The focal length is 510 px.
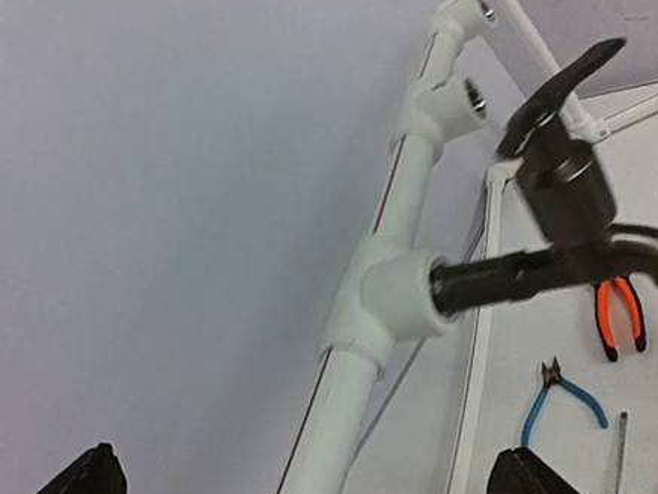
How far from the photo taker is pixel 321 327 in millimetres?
714

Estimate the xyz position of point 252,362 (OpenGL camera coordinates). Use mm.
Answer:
(-100, -152, -659)

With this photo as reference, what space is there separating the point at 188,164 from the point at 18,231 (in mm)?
224

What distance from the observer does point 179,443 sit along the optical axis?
603 mm

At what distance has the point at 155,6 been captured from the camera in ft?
1.915

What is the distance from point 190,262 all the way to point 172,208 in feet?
0.230

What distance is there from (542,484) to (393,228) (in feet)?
0.613

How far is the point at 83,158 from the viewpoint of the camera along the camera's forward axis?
1.781ft

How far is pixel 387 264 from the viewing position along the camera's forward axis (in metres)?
0.230

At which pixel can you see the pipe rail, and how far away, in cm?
[395, 213], 26.4 cm

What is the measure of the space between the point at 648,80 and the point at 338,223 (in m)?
0.626

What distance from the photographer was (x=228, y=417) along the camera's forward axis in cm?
63.8

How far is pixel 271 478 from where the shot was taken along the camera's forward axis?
0.671 meters

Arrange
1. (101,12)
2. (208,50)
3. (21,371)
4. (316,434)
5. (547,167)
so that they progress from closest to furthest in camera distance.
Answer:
(547,167) → (316,434) → (21,371) → (101,12) → (208,50)

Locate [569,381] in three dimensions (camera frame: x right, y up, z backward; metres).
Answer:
(0.281, -0.160, -0.542)

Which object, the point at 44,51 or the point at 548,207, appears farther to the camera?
the point at 44,51

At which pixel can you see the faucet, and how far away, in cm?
(572, 201), 15.1 cm

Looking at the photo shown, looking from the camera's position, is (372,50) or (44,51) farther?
(372,50)

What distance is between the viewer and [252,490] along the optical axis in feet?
2.143
